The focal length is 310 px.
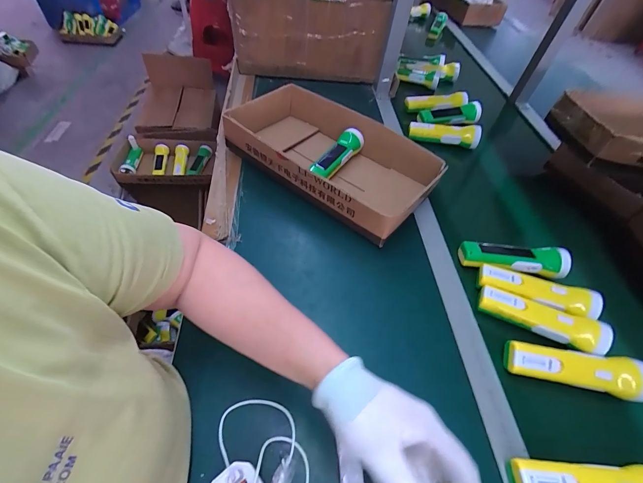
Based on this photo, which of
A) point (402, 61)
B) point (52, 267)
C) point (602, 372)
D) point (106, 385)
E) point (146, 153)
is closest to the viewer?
point (52, 267)

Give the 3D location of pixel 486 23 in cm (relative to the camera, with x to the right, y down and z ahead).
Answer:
(83.6, -110.1, 155.5)

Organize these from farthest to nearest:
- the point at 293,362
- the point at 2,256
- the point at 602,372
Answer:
the point at 602,372 > the point at 293,362 > the point at 2,256

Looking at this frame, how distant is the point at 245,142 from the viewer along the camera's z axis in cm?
60.4

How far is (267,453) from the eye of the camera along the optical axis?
34.9 cm

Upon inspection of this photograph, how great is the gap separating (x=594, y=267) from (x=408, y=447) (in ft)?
2.07

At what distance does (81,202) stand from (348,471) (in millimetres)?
365

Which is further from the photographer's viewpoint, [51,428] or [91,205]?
[91,205]

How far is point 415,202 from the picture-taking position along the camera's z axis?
50.5cm

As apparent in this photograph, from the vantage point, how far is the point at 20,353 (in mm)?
164

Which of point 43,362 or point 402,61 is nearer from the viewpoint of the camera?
point 43,362

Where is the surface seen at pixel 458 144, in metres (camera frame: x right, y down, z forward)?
(0.350, -0.248, 0.786)

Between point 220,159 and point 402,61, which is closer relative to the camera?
point 220,159

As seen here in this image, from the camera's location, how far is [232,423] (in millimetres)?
365

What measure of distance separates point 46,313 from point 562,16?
4.056 feet

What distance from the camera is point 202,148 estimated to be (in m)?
1.26

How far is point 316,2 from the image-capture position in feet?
2.59

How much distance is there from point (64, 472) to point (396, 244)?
48.2 centimetres

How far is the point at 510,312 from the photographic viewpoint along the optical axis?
467 millimetres

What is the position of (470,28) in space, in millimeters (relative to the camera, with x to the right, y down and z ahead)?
(751, -1071, 1544)

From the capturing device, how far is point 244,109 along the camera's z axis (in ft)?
2.33

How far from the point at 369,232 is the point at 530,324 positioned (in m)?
0.28

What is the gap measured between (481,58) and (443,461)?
1.75 metres
